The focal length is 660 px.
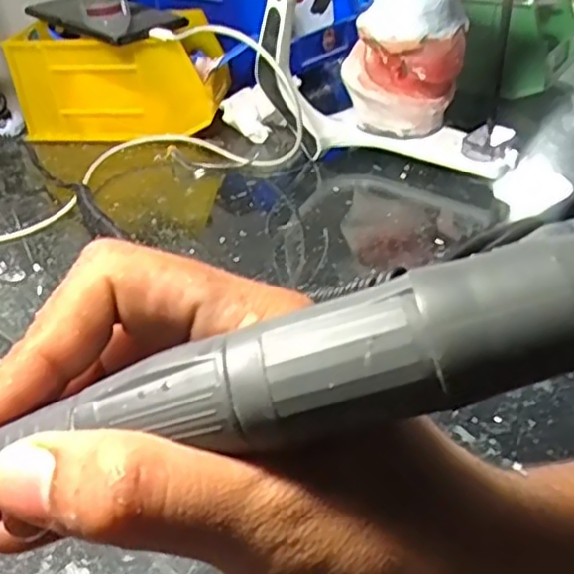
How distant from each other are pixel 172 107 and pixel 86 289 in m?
0.437

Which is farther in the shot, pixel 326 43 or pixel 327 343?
pixel 326 43

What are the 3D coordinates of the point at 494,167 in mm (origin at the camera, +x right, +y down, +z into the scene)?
(144, -83, 458)

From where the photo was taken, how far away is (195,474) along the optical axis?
0.125 m

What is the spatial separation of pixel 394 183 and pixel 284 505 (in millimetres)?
408

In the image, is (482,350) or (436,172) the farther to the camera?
(436,172)

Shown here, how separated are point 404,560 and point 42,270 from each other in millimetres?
332

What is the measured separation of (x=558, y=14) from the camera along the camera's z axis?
0.640 m

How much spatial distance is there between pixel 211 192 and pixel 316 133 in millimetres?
94

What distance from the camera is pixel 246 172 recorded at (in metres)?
0.513

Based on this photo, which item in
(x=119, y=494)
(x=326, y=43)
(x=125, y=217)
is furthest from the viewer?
(x=326, y=43)

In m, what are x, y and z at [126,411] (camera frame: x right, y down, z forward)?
(-0.033, 0.026, 0.134)

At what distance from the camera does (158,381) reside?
0.135 m

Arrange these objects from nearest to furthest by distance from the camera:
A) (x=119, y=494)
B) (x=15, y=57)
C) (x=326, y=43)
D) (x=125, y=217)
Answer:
(x=119, y=494) < (x=125, y=217) < (x=15, y=57) < (x=326, y=43)

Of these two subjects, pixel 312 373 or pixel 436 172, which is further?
pixel 436 172

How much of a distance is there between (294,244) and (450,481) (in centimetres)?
28.1

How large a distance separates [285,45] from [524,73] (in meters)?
0.258

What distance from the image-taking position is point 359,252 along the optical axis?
1.881ft

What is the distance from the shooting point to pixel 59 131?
573 millimetres

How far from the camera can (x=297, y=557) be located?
0.131m

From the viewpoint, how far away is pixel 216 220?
45.3cm

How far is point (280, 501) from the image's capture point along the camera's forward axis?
13.2 centimetres

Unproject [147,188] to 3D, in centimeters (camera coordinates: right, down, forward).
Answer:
(-10.7, -7.5, 50.1)
